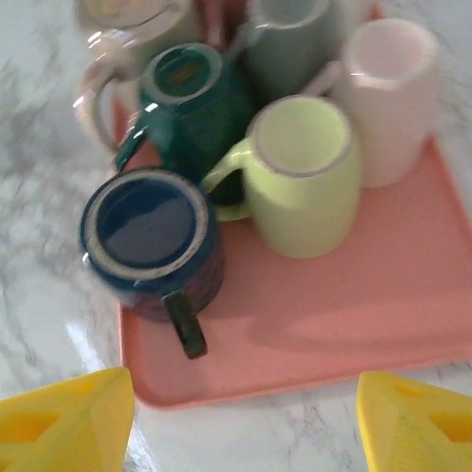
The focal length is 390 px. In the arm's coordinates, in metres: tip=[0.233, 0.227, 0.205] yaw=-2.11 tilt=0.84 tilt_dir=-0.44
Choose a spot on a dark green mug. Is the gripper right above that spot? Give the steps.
Dark green mug: at (198, 108)
Spot straight below the gripper: (277, 399)
Offset right in the image ≈ -0.038 m
Offset up in the image ≈ 0.160 m
Image right, in the arm's axes = (cos(yaw), sin(yaw)) = (cos(-2.11), sin(-2.11)) = (-0.513, -0.858)
Image up, in the arm's axes = (-sin(yaw), cos(yaw)) = (0.858, -0.513)
Move = offset right × image right + offset up × image up = -0.038 × (-0.513, -0.858) + 0.160 × (0.858, -0.513) = (0.157, -0.049) m
Target = tip + move = (0.233, 0.227) + (0.157, -0.049) = (0.390, 0.178) m
Distance to move = √(0.157² + (-0.049)²) = 0.164 m
Lined up (within 0.02 m)? 0.164 ≥ 0.02, so no
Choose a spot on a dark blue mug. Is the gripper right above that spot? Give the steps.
Dark blue mug: at (149, 240)
Spot straight below the gripper: (277, 399)
Offset right in the image ≈ -0.068 m
Offset up in the image ≈ 0.084 m
Image right, in the arm's axes = (cos(yaw), sin(yaw)) = (cos(-2.11), sin(-2.11)) = (-0.513, -0.858)
Image up, in the arm's axes = (-sin(yaw), cos(yaw)) = (0.858, -0.513)
Move = offset right × image right + offset up × image up = -0.068 × (-0.513, -0.858) + 0.084 × (0.858, -0.513) = (0.107, 0.015) m
Target = tip + move = (0.233, 0.227) + (0.107, 0.015) = (0.340, 0.242) m
Distance to move = √(0.107² + 0.015²) = 0.108 m
Lined up (within 0.02 m)? 0.108 ≥ 0.02, so no
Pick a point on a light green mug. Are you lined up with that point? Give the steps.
Light green mug: at (298, 156)
Spot straight below the gripper: (277, 399)
Offset right in the image ≈ 0.019 m
Offset up in the image ≈ 0.123 m
Image right, in the arm's axes = (cos(yaw), sin(yaw)) = (cos(-2.11), sin(-2.11)) = (-0.513, -0.858)
Image up, in the arm's axes = (-sin(yaw), cos(yaw)) = (0.858, -0.513)
Move = offset right × image right + offset up × image up = 0.019 × (-0.513, -0.858) + 0.123 × (0.858, -0.513) = (0.096, -0.079) m
Target = tip + move = (0.233, 0.227) + (0.096, -0.079) = (0.329, 0.148) m
Distance to move = √(0.096² + (-0.079)²) = 0.124 m
Lined up (within 0.02 m)? 0.124 ≥ 0.02, so no
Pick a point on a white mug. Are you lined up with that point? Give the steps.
White mug: at (382, 81)
Spot straight below the gripper: (277, 399)
Offset right in the image ≈ 0.071 m
Offset up in the image ≈ 0.171 m
Image right, in the arm's axes = (cos(yaw), sin(yaw)) = (cos(-2.11), sin(-2.11)) = (-0.513, -0.858)
Image up, in the arm's axes = (-sin(yaw), cos(yaw)) = (0.858, -0.513)
Move = offset right × image right + offset up × image up = 0.071 × (-0.513, -0.858) + 0.171 × (0.858, -0.513) = (0.110, -0.149) m
Target = tip + move = (0.233, 0.227) + (0.110, -0.149) = (0.343, 0.078) m
Distance to move = √(0.110² + (-0.149)²) = 0.185 m
Lined up (within 0.02 m)? 0.185 ≥ 0.02, so no
